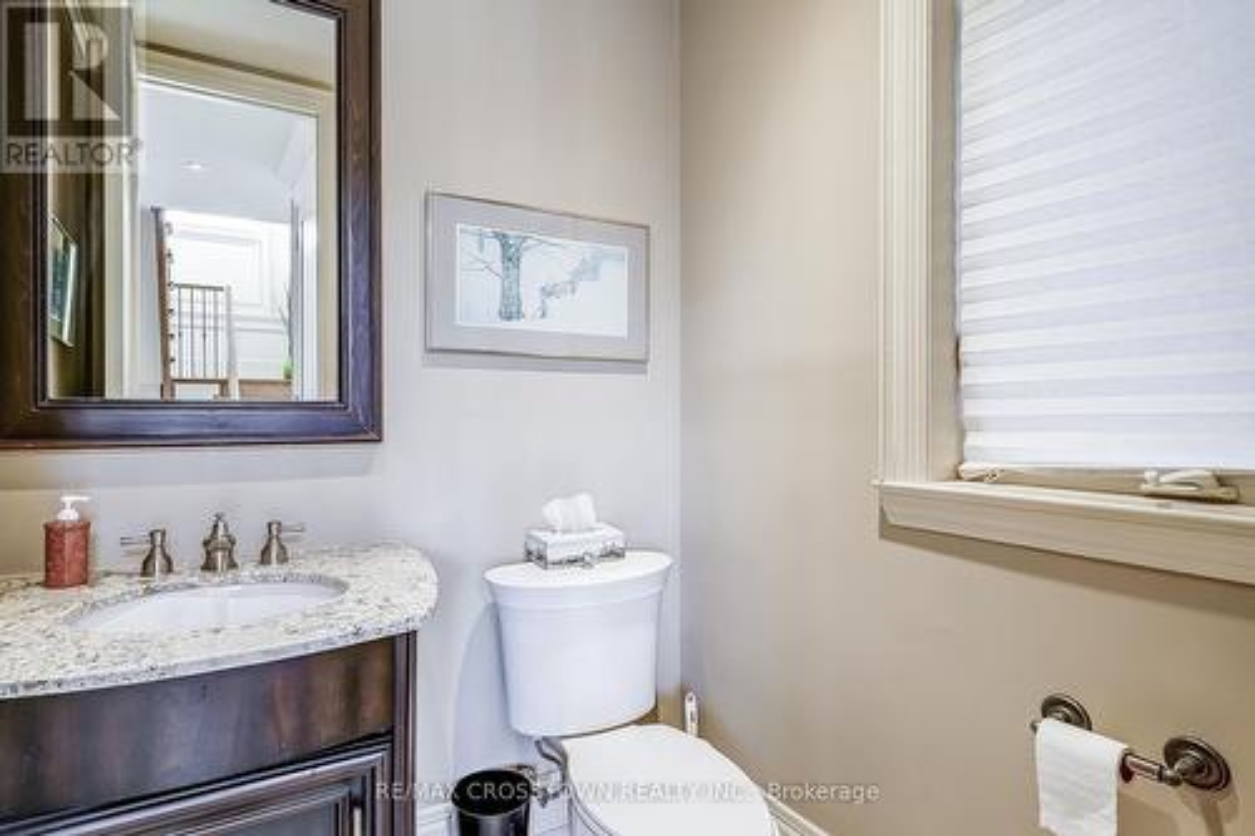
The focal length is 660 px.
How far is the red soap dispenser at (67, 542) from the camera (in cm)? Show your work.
Edges: (69, 494), (67, 588)
True span ≈ 16.4 cm
Apparent span = √((69 − 67)² + (588 − 494)²) = 94 px
Depth = focal length × true span / apparent span = 660 × 16.4 / 94 = 115.1 cm
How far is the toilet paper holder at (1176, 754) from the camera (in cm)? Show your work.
Edges: (1040, 715), (1233, 780)
True span ≈ 28.4 cm
Apparent span = √((1233 − 1040)² + (780 − 715)²) = 204 px
Depth = focal length × true span / apparent span = 660 × 28.4 / 204 = 91.9 cm
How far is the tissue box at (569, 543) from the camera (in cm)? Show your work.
Edges: (524, 549), (625, 541)
True span ≈ 25.2 cm
Apparent span = √((625 − 524)² + (549 − 541)²) = 101 px
Depth = focal length × true span / apparent span = 660 × 25.2 / 101 = 164.7 cm
